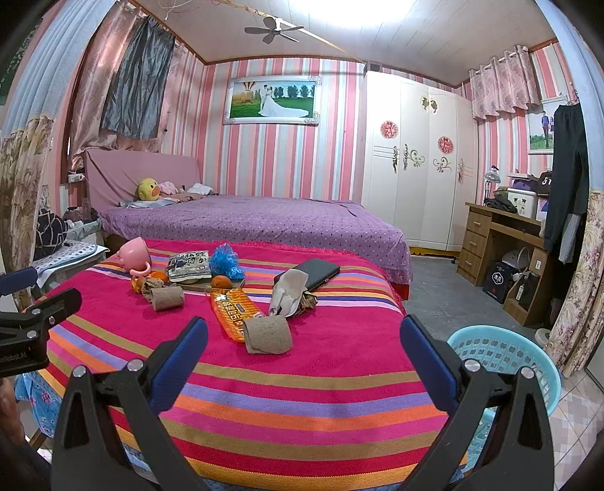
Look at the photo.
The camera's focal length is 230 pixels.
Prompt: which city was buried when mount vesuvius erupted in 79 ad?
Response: pompeii was buried, along with nearby towns like herculaneum.

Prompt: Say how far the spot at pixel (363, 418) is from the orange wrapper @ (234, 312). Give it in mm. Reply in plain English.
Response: Measured in 3D, the distance from the spot at pixel (363, 418) to the orange wrapper @ (234, 312) is 249 mm.

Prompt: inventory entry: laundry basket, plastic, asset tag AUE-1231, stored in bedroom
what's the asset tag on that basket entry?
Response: the asset tag is AUE-1231.

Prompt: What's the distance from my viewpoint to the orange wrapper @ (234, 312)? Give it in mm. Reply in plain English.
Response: The z-distance from the camera to the orange wrapper @ (234, 312) is 351 mm.

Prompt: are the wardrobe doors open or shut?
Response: the wardrobe doors look shut.

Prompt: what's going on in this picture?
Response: it's a bedroom with striped wallpaper, seen past dark gripper arms, with a bunch of small items laid out on a colorful striped cloth in front.

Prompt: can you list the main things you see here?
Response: there's a bed with a purple cover, a white wardrobe, a wooden desk, a ceiling fan, a light blue basket, a pink mug-like item and an orange packet.

